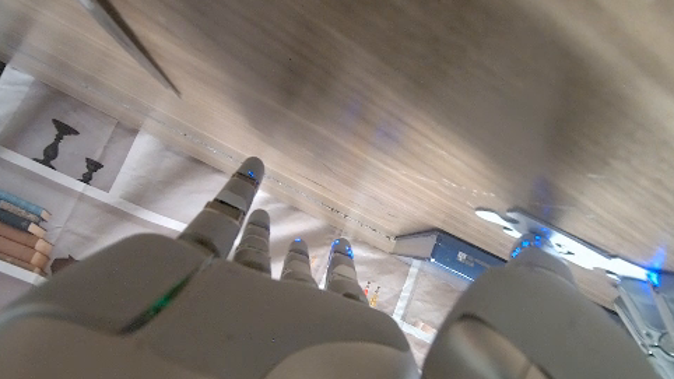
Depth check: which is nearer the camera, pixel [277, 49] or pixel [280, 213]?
Pixel [277, 49] is closest.
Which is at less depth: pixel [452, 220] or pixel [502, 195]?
Pixel [502, 195] sits closer.
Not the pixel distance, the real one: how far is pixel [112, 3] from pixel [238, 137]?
13.9 cm
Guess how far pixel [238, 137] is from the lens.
26.1 cm, roughly.
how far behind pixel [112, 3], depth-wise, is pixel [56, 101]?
By about 47.2 cm.
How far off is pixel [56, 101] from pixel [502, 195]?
Looks like 76.0 cm.
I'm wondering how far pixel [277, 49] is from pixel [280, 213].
57.1 cm
